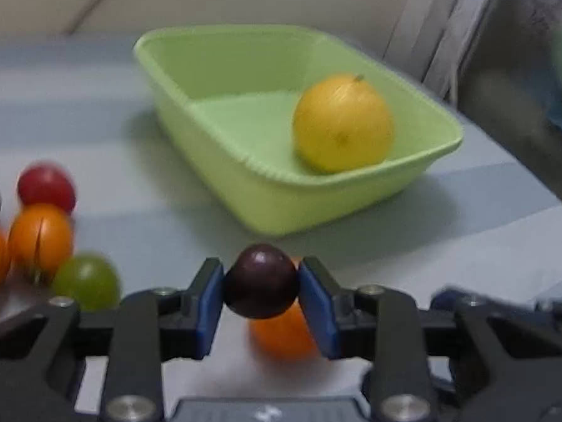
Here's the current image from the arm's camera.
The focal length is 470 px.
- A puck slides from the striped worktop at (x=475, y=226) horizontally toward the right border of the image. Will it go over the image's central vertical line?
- no
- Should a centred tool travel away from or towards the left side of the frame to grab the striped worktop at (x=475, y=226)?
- away from
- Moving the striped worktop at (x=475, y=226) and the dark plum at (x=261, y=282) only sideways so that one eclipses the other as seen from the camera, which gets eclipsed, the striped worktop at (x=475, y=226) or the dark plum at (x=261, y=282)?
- the striped worktop
